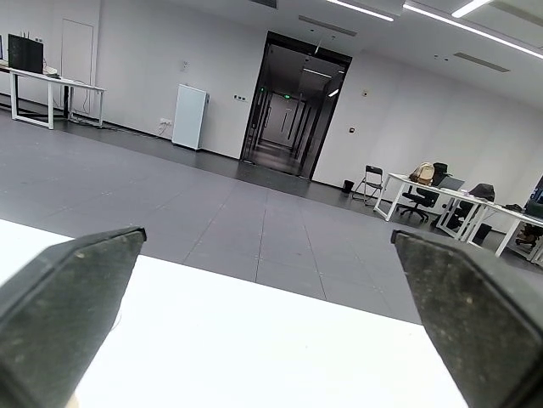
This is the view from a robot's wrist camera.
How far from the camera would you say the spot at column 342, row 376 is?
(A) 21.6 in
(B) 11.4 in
B
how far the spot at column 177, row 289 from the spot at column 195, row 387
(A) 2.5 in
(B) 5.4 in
B
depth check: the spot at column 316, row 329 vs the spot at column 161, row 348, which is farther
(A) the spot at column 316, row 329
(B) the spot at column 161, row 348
A
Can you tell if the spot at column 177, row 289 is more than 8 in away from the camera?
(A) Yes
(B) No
A
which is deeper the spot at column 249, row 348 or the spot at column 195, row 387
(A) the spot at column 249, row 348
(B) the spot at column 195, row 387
A
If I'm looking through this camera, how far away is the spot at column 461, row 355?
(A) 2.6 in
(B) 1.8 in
A
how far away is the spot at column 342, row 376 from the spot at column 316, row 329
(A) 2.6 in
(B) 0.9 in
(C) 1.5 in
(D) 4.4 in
A
